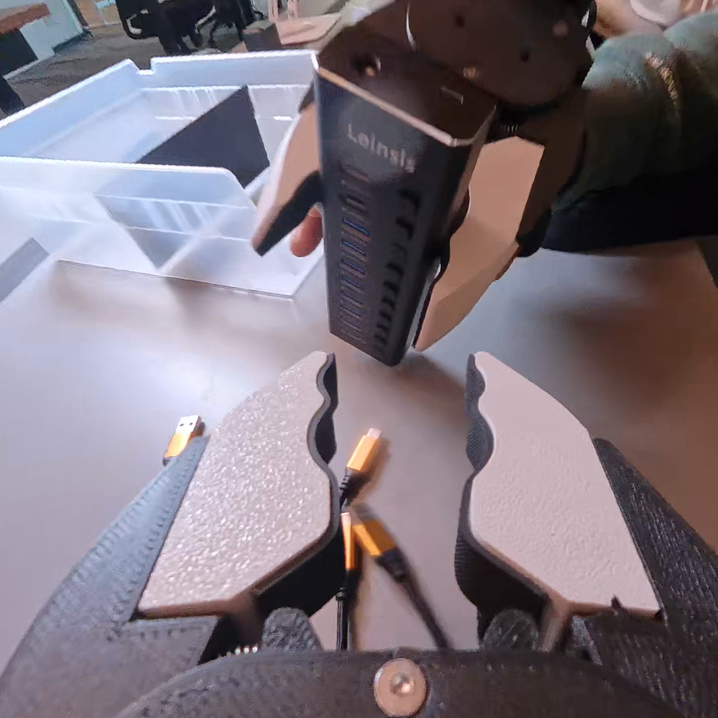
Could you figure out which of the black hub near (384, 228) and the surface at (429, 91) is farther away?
the black hub near (384, 228)
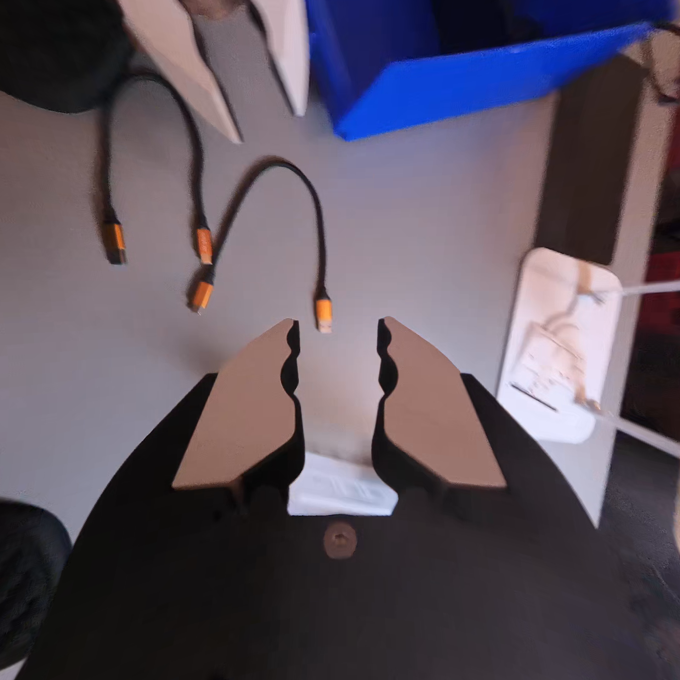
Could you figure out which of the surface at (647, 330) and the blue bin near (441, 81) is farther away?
the surface at (647, 330)
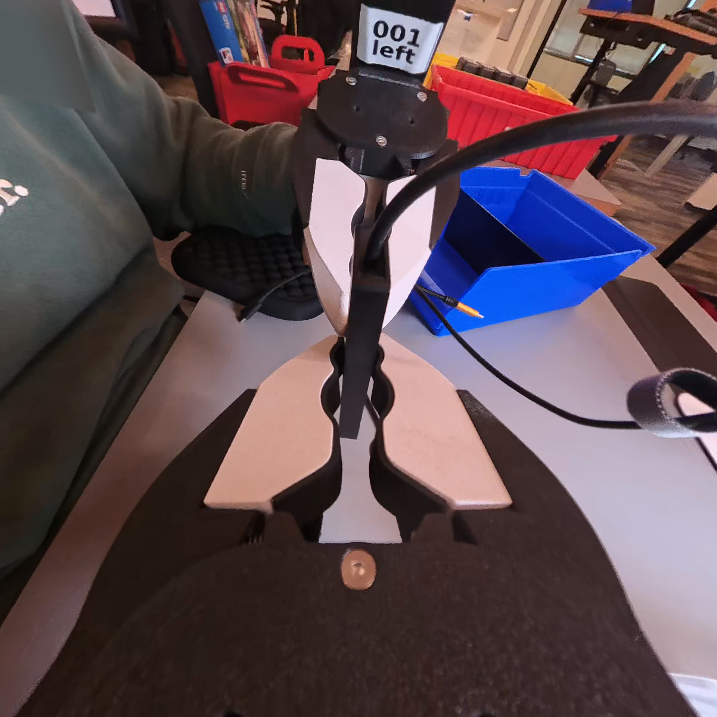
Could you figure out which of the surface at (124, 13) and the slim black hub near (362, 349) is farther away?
the surface at (124, 13)
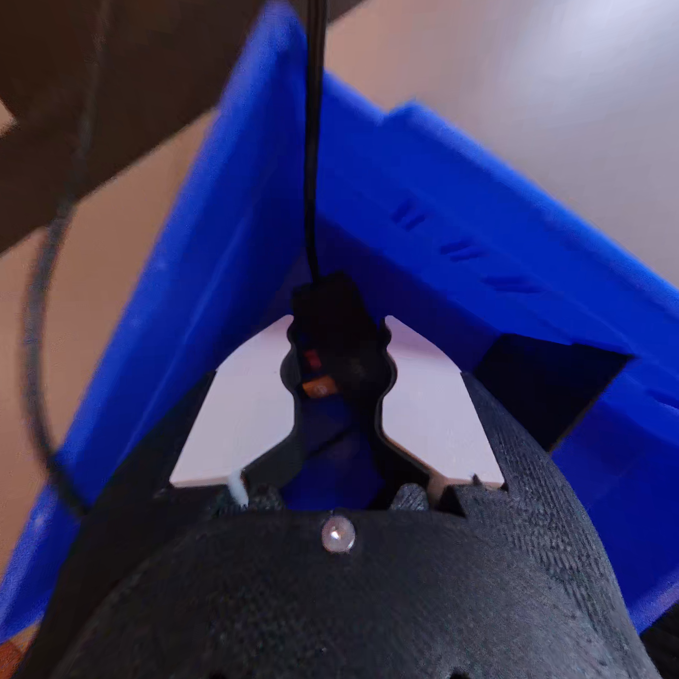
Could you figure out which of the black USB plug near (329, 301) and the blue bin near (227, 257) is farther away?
the black USB plug
